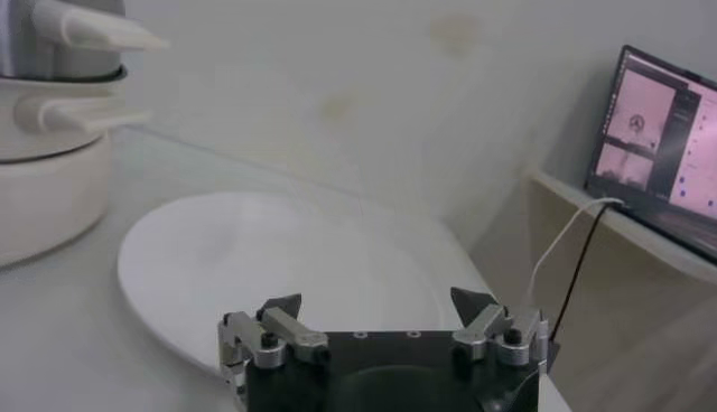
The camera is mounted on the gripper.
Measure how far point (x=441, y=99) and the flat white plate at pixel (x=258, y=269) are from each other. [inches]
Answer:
18.0 inches
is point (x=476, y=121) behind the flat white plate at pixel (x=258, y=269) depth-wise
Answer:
Yes
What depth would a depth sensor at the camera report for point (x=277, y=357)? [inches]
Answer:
5.7 inches
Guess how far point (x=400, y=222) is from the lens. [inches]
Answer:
25.7 inches
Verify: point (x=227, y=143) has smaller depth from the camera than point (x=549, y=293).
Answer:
Yes
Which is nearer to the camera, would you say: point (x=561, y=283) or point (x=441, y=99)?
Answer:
Point (x=441, y=99)
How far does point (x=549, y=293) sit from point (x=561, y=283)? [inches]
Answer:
1.6 inches
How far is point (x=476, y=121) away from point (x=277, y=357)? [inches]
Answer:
25.0 inches
